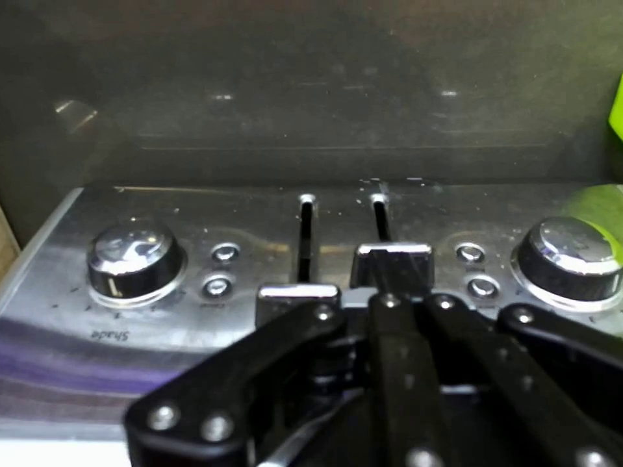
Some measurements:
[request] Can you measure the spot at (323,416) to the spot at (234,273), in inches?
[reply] 3.4 inches
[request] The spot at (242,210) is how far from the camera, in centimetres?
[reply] 22.9 centimetres
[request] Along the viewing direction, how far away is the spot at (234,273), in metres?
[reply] 0.193 metres
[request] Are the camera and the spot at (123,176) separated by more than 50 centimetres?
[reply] No
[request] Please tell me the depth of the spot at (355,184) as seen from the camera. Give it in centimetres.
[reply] 24.9 centimetres
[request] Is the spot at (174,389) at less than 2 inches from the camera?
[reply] No
